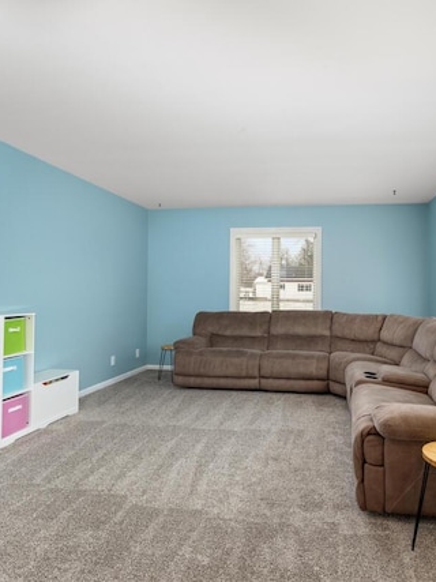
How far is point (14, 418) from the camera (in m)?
3.084
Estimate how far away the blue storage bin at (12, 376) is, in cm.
310.4
